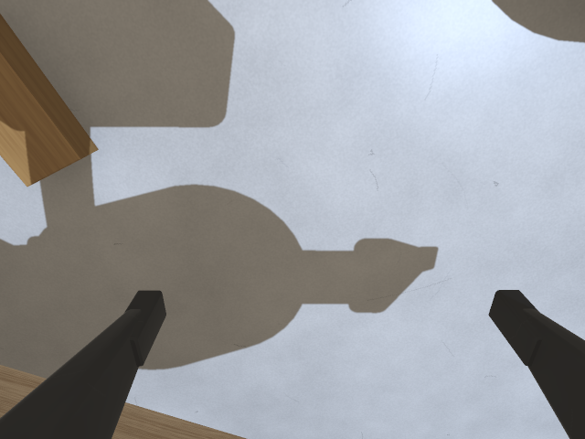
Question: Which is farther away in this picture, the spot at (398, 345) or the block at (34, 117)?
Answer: the spot at (398, 345)

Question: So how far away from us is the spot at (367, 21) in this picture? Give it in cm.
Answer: 9.4cm

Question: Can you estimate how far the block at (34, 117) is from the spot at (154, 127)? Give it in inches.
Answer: 1.2in

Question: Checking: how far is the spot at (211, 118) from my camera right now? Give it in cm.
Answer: 10.7cm

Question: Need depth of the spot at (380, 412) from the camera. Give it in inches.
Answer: 6.5in

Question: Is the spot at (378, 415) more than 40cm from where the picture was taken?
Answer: no

